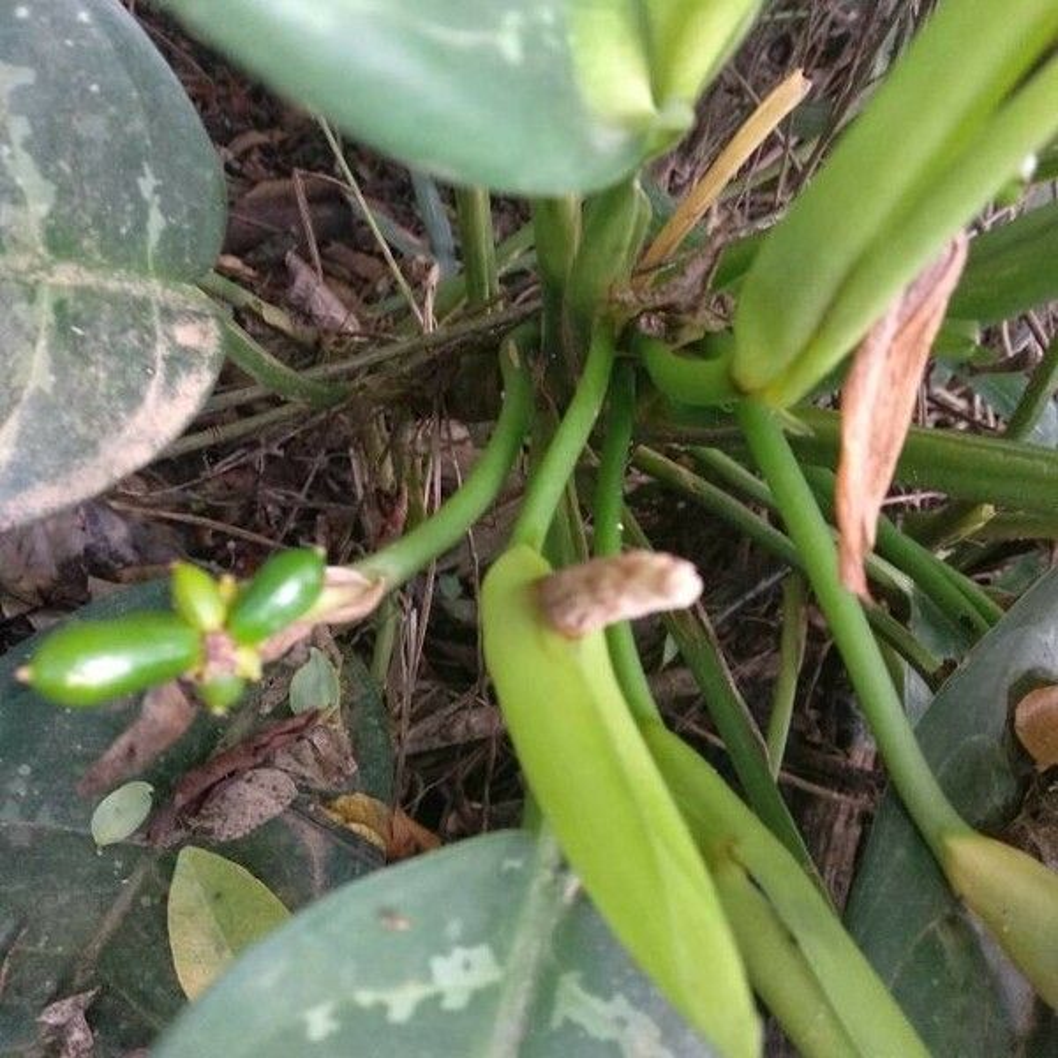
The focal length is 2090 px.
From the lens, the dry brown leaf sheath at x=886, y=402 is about 12.7 inches away.
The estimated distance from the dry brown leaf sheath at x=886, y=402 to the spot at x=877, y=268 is 0.9 inches.
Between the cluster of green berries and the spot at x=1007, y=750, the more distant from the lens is the spot at x=1007, y=750.
